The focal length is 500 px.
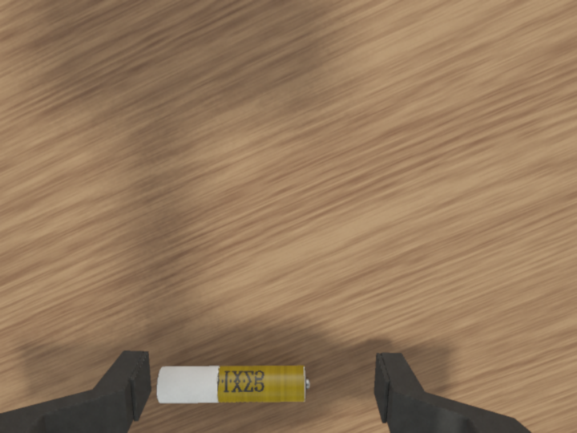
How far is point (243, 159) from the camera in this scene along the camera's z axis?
137mm

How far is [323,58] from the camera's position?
0.424ft

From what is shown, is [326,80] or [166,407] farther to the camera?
[166,407]

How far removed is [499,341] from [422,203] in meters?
0.052

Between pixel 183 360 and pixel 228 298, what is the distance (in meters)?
0.026

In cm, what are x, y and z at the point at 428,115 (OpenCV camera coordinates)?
(3.8, -2.7, 13.4)

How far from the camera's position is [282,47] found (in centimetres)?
12.8

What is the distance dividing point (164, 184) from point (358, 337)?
7.4 centimetres

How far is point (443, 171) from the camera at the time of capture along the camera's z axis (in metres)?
0.138

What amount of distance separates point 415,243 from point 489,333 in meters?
0.039

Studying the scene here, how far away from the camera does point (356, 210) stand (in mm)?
141

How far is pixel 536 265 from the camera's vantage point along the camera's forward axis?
14.7cm

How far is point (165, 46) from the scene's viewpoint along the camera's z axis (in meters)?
0.128

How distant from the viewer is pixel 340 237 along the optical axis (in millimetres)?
144

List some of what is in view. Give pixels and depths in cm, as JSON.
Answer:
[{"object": "battery", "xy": [232, 384], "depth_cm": 14.7}]

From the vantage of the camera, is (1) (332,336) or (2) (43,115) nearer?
(2) (43,115)

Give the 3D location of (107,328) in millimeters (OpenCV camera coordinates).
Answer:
(-55, 34, 152)
